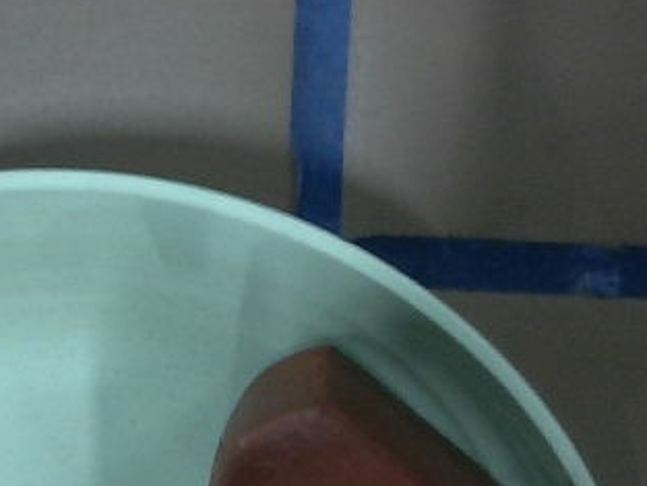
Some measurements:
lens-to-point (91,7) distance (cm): 16.7
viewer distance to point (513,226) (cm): 17.9
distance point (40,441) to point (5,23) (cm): 7.7
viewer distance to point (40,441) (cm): 17.7
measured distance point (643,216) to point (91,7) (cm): 10.7
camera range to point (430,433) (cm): 16.7
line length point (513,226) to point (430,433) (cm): 4.1
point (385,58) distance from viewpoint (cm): 17.2
